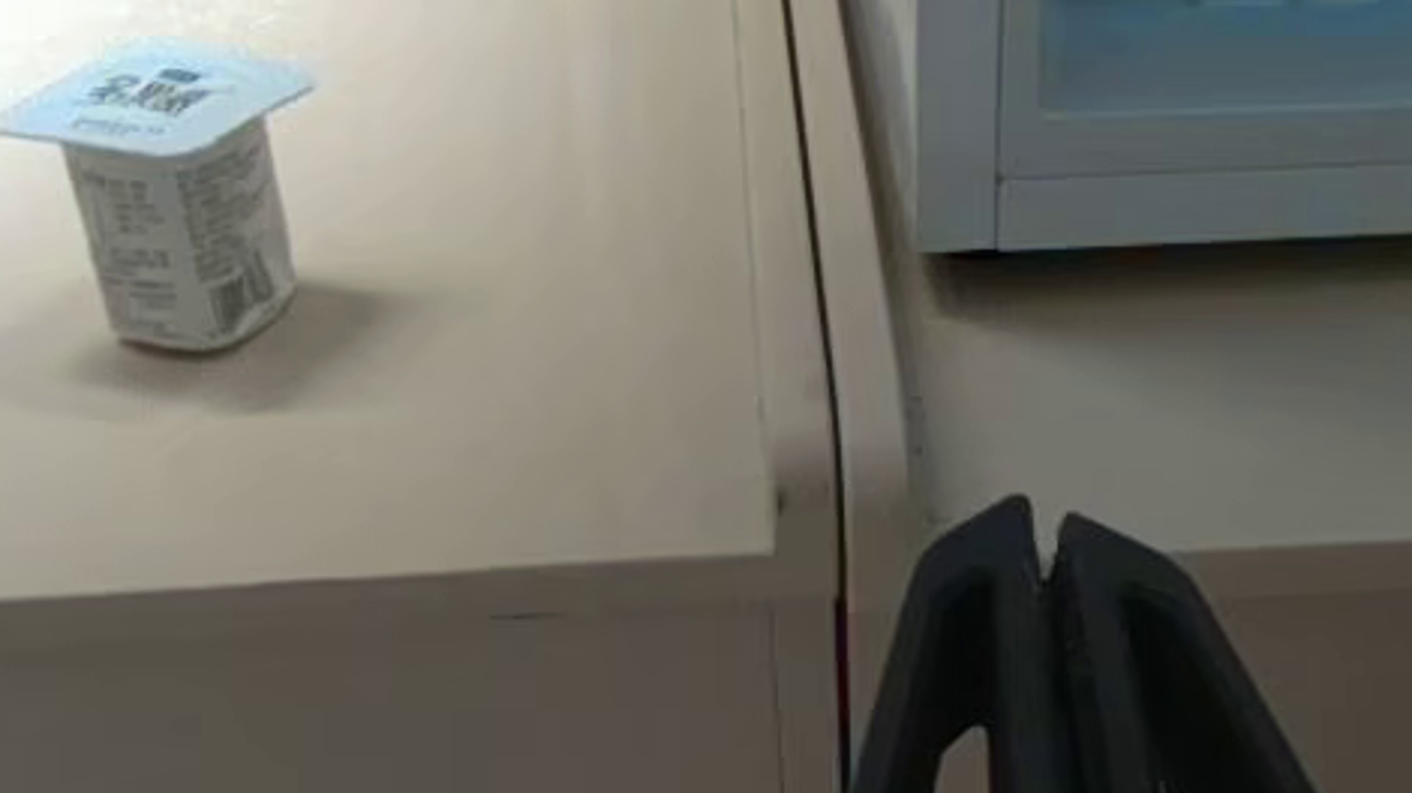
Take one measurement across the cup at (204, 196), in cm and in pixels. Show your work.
True span: about 7.8 cm
Edges: (120, 50), (275, 318)
Span in pixels = sqrt((275 - 120)^2 + (318 - 50)^2) = 310 px
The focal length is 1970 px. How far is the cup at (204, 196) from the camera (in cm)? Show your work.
Distance = focal length * true span / span in pixels = 1970 * 7.8 / 310 = 49.6 cm
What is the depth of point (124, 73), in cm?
51.0
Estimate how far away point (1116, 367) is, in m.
0.515
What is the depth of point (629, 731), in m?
0.481
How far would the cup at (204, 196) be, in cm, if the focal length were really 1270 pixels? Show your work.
Distance = focal length * true span / span in pixels = 1270 * 7.8 / 310 = 32.0 cm
